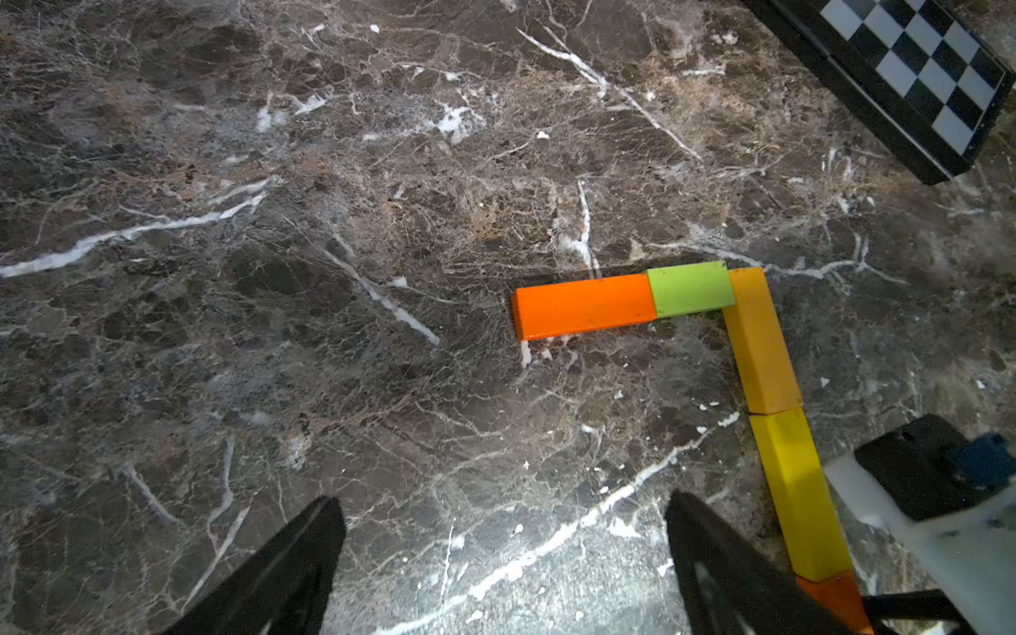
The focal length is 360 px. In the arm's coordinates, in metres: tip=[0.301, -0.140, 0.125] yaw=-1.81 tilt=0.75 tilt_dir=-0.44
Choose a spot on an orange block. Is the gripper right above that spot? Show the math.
Orange block: pixel (587, 305)
Going straight down, the gripper lands at: (463, 458)
Gap right in the image: about 0.073 m
Gap up in the image: about 0.082 m
Image right, in the arm's axes = (cos(yaw), sin(yaw)) = (cos(-1.81), sin(-1.81)) = (-0.237, -0.972)
Image up, in the arm's axes = (-sin(yaw), cos(yaw)) = (0.972, -0.237)
Move = gap right * image right + gap up * image up = 0.073 * (-0.237, -0.972) + 0.082 * (0.972, -0.237) = (0.062, -0.090) m
Target = tip + move = (0.301, -0.140) + (0.062, -0.090) = (0.363, -0.230) m
Distance to move = sqrt(0.062^2 + (-0.090)^2) = 0.109 m
Lined up (within 0.02 m)? 0.109 >= 0.02, so no
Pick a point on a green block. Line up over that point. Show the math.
Green block: pixel (689, 287)
Going straight down, the gripper lands at: (463, 458)
Gap right in the image: about 0.144 m
Gap up in the image: about 0.096 m
Image right, in the arm's axes = (cos(yaw), sin(yaw)) = (cos(-1.81), sin(-1.81)) = (-0.237, -0.972)
Image up, in the arm's axes = (-sin(yaw), cos(yaw)) = (0.972, -0.237)
Move = gap right * image right + gap up * image up = 0.144 * (-0.237, -0.972) + 0.096 * (0.972, -0.237) = (0.059, -0.163) m
Target = tip + move = (0.301, -0.140) + (0.059, -0.163) = (0.360, -0.303) m
Distance to move = sqrt(0.059^2 + (-0.163)^2) = 0.173 m
Lined up to begin with (within 0.02 m)? 0.173 >= 0.02, so no
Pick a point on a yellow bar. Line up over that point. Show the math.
Yellow bar: pixel (809, 523)
Going straight down, the gripper lands at: (463, 458)
Gap right in the image: about 0.208 m
Gap up in the image: about -0.039 m
Image right, in the arm's axes = (cos(yaw), sin(yaw)) = (cos(-1.81), sin(-1.81)) = (-0.237, -0.972)
Image up, in the arm's axes = (-sin(yaw), cos(yaw)) = (0.972, -0.237)
Move = gap right * image right + gap up * image up = 0.208 * (-0.237, -0.972) + (-0.039) * (0.972, -0.237) = (-0.087, -0.193) m
Target = tip + move = (0.301, -0.140) + (-0.087, -0.193) = (0.214, -0.333) m
Distance to move = sqrt((-0.087)^2 + (-0.193)^2) = 0.212 m
Lined up to begin with (within 0.02 m)? 0.212 >= 0.02, so no
